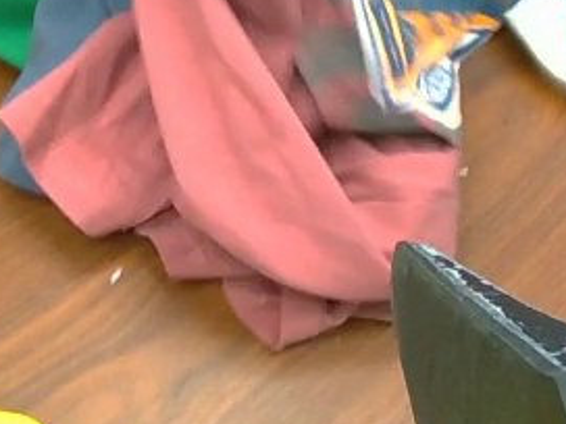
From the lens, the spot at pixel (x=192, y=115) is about 14.0 in away.
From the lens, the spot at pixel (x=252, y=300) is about 16.4 in away.
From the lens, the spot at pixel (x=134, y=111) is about 16.4 in away.
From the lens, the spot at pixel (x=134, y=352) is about 15.9 in away.
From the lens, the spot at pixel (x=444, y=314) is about 4.9 in away.
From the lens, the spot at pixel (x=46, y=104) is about 15.3 in away.
